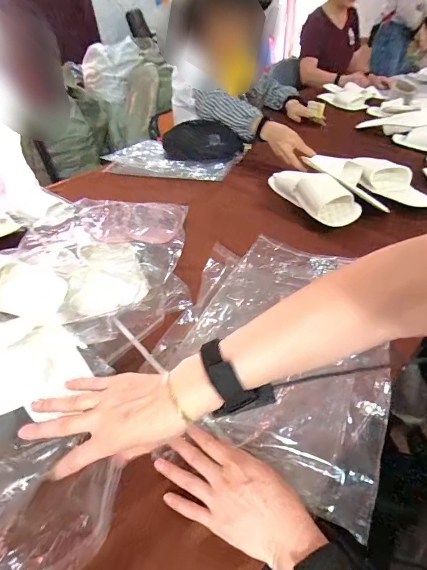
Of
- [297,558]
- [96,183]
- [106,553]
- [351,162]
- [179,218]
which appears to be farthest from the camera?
[96,183]

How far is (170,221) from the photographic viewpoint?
70.7 centimetres

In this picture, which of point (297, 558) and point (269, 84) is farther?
point (269, 84)

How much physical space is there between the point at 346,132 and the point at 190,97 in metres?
0.57

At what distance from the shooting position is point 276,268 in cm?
57.2

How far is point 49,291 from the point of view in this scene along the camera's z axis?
1.974 feet

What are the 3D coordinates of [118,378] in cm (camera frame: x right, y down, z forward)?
(-10.2, 10.1, 34.2)

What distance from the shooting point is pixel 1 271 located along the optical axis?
561mm

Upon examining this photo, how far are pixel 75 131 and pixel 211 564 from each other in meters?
2.27

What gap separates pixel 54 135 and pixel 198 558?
2269mm

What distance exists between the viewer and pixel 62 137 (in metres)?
2.00

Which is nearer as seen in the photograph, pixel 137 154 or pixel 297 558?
pixel 297 558

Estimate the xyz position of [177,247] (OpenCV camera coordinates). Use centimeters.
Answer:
(-6.7, -7.0, 59.0)

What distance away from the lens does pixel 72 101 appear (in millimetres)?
2215

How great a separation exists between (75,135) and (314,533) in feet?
7.55

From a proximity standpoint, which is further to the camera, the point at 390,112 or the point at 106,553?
the point at 390,112

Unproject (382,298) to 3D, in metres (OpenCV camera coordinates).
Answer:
(0.136, 0.011, 0.256)

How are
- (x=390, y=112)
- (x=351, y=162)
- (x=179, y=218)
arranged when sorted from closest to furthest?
(x=179, y=218)
(x=351, y=162)
(x=390, y=112)

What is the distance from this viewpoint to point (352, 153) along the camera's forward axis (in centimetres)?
118.3

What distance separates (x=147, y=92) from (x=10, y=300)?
221.1 cm

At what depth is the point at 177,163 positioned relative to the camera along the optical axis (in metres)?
0.92

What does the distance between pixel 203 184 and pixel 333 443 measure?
2.362 feet

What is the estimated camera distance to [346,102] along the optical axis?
132.2 centimetres
